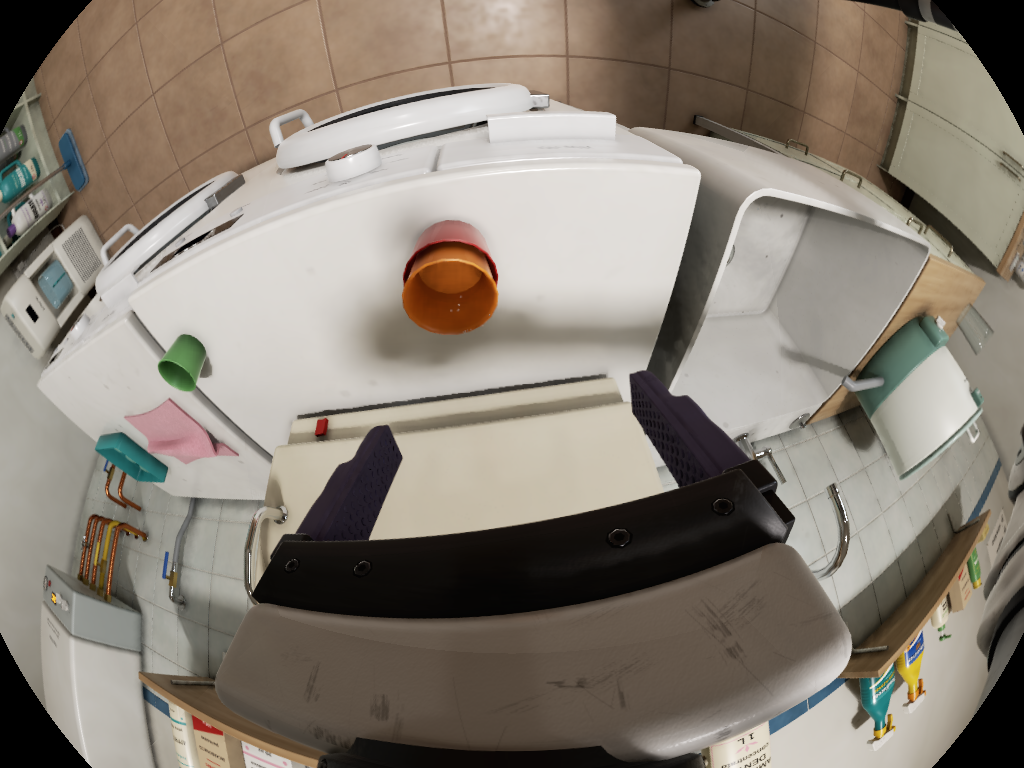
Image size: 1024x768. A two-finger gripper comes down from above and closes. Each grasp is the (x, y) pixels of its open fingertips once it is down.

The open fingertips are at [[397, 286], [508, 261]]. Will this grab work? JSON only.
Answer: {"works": true}

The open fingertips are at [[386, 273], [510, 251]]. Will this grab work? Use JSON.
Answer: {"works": true}

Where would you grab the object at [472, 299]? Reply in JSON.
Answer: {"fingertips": [[395, 256], [504, 257]]}

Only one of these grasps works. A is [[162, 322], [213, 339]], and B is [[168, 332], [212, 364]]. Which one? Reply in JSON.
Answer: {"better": "B", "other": "slips"}

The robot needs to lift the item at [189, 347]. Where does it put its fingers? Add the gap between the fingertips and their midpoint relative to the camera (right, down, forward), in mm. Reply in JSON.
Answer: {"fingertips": [[166, 326], [218, 366]], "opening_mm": 80, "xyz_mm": [-352, -41, 260]}

